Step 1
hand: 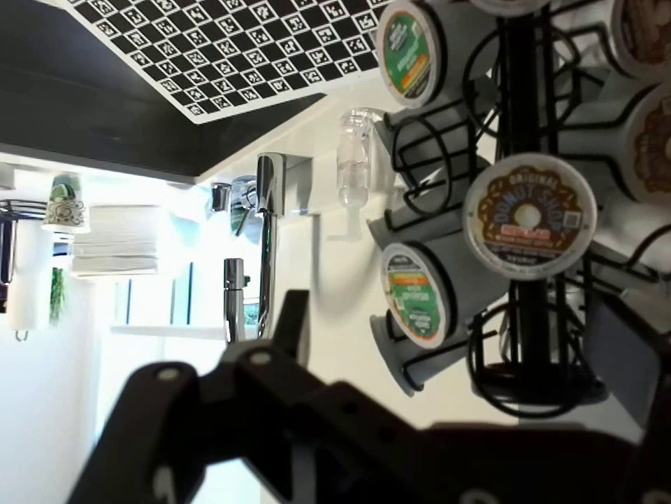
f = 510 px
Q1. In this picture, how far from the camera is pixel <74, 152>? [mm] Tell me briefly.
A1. The image puts pixel <74, 152> at a depth of 1011mm.

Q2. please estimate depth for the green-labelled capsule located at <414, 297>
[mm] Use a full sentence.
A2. The camera sees the green-labelled capsule located at <414, 297> at a depth of 237mm.

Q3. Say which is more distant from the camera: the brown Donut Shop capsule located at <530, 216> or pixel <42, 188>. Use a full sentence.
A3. In terms of distance to the camera, between the brown Donut Shop capsule located at <530, 216> and pixel <42, 188> the larger belongs to pixel <42, 188>.

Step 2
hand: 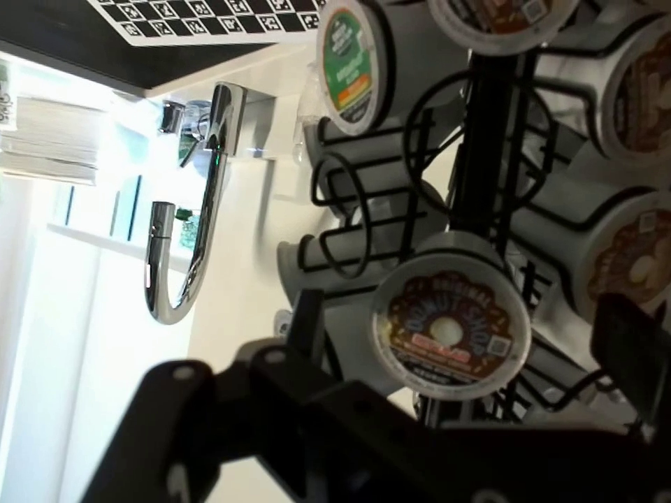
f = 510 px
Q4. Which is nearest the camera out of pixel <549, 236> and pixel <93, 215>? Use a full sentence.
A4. Of pixel <549, 236> and pixel <93, 215>, the lower depth value goes to pixel <549, 236>.

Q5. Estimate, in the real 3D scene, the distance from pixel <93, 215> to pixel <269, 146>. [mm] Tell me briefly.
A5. The distance from pixel <93, 215> to pixel <269, 146> is 1446mm.

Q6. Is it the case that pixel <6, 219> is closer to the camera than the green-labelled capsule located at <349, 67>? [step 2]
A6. no

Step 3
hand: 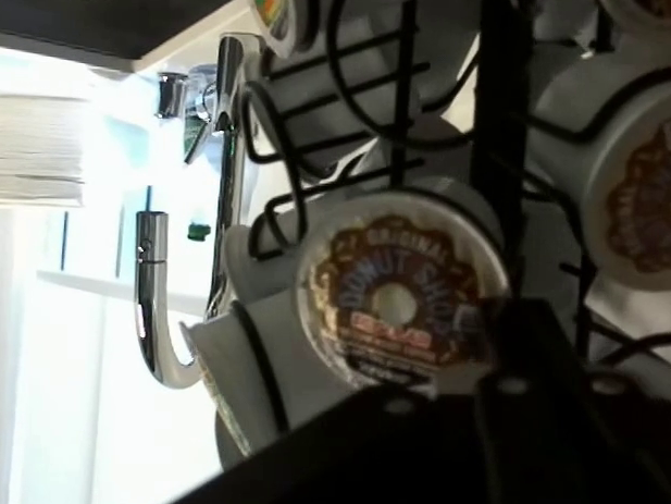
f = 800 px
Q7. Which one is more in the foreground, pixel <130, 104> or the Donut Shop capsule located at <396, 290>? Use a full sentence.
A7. In this photo, of pixel <130, 104> and the Donut Shop capsule located at <396, 290>, the one closer to the camera is the Donut Shop capsule located at <396, 290>.

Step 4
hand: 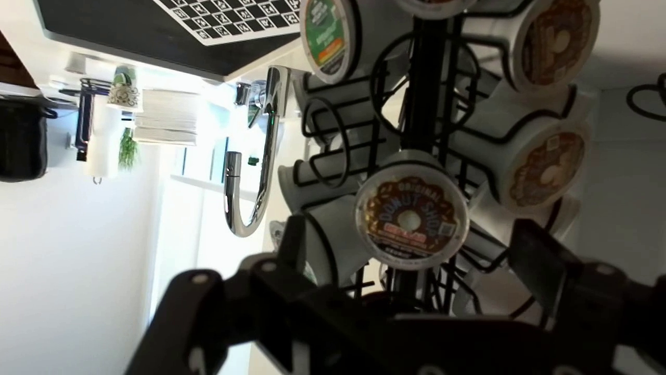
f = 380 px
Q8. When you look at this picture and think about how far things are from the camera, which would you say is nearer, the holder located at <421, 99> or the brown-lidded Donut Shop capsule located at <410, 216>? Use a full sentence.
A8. In the comparison between the holder located at <421, 99> and the brown-lidded Donut Shop capsule located at <410, 216>, the closer to the camera is the brown-lidded Donut Shop capsule.

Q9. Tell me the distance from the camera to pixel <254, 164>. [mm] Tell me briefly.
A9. Pixel <254, 164> has a depth from the camera of 1009mm.

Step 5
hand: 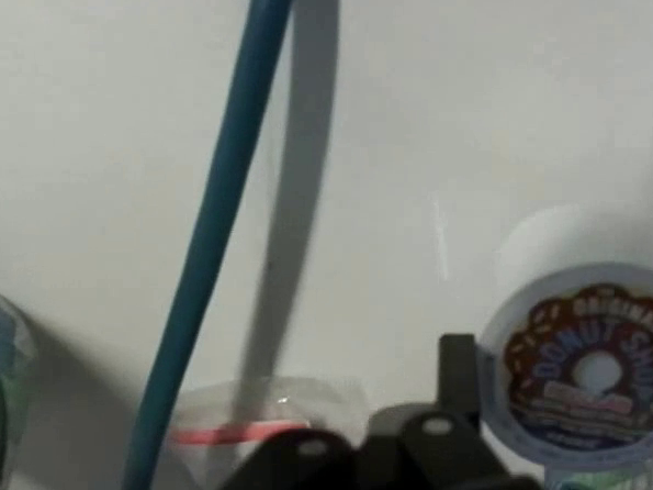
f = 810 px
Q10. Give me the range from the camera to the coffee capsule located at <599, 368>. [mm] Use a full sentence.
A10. The z-distance from the camera to the coffee capsule located at <599, 368> is 154mm.

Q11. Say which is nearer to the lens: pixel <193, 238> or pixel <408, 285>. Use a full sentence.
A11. Pixel <193, 238> and pixel <408, 285> differ in depth, and the closer of them is pixel <193, 238>.

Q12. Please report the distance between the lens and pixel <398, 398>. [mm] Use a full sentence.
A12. Relative to the camera, pixel <398, 398> sits at a depth of 264mm.

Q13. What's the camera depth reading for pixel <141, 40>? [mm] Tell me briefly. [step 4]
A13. From the lens, pixel <141, 40> is about 889mm away.

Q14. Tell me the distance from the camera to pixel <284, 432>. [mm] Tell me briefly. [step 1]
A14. The depth of pixel <284, 432> is 100mm.

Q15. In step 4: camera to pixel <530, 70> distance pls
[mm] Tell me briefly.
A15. Pixel <530, 70> is at a depth of 175mm.

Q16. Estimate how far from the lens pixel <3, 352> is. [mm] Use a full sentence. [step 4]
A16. The distance between the camera and pixel <3, 352> comes out to 2396mm.

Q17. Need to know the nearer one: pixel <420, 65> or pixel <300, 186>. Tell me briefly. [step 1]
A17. Depth-wise, of pixel <420, 65> and pixel <300, 186>, the nearer is pixel <420, 65>.

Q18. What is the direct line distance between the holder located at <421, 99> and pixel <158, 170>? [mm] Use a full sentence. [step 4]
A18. The holder located at <421, 99> and pixel <158, 170> sit about 2843mm from each other.

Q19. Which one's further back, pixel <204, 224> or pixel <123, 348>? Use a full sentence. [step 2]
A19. Of the pair pixel <204, 224> and pixel <123, 348>, the one farther out is pixel <123, 348>.

